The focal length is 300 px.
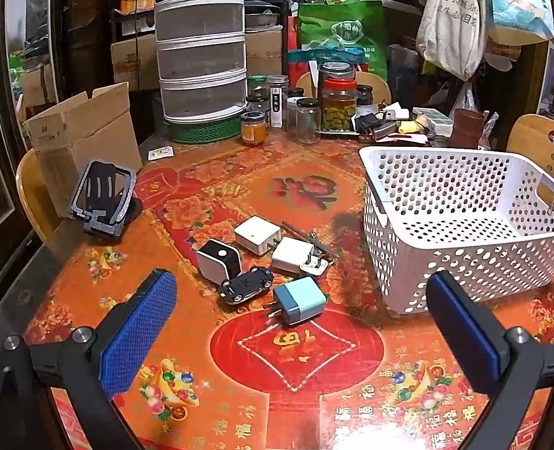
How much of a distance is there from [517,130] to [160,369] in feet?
4.266

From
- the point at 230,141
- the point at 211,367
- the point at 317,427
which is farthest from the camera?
the point at 230,141

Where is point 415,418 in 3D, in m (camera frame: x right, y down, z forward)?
(0.127, 0.196, 0.220)

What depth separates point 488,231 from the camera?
403mm

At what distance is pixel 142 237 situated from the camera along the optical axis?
0.456 metres

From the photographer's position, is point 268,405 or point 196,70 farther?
point 196,70

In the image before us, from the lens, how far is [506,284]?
275 millimetres

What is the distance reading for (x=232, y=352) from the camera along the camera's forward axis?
30.1 cm

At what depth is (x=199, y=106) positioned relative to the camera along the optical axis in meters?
0.711

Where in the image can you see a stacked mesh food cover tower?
[202, 27]

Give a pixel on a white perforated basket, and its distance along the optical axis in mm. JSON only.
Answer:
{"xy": [474, 176], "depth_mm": 405}

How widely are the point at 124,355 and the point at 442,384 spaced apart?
30.3cm

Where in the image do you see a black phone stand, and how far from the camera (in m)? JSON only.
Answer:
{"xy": [104, 198], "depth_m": 0.440}

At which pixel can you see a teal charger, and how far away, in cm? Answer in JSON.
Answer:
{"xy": [299, 300], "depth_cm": 31.4}

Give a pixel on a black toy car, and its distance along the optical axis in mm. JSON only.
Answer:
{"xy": [246, 284], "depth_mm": 344}

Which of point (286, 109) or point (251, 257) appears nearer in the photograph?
point (251, 257)

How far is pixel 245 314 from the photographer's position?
0.342 metres

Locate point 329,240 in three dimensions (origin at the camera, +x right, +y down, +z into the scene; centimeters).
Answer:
(7.9, 2.4, 44.2)

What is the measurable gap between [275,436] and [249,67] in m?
1.177

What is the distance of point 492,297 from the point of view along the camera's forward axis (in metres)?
0.296

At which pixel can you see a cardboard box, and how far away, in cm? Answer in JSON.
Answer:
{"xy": [79, 133], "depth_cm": 40.8}

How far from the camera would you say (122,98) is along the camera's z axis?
520mm

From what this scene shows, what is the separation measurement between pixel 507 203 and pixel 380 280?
312 millimetres
